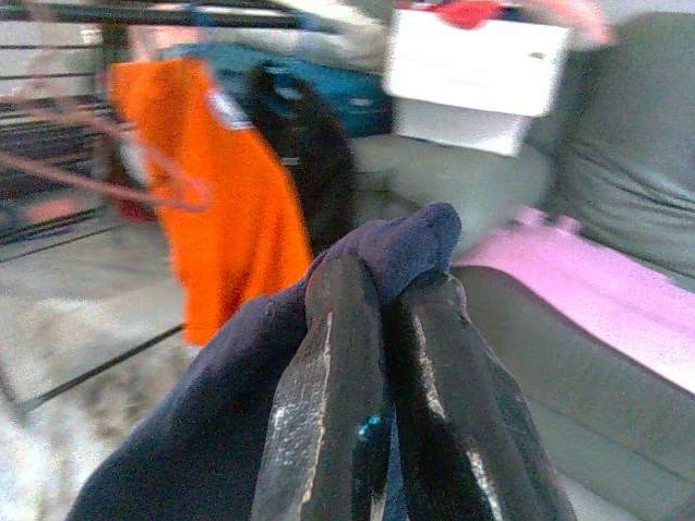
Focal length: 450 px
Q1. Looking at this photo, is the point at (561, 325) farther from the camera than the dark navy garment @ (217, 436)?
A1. yes

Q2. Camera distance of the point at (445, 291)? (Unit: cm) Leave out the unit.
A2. 7.7

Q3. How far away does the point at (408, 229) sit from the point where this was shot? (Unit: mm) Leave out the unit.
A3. 83

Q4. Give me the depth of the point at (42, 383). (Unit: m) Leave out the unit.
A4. 0.974

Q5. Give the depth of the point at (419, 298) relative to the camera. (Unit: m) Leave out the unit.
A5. 0.074

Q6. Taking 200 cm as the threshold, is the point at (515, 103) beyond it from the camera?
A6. no

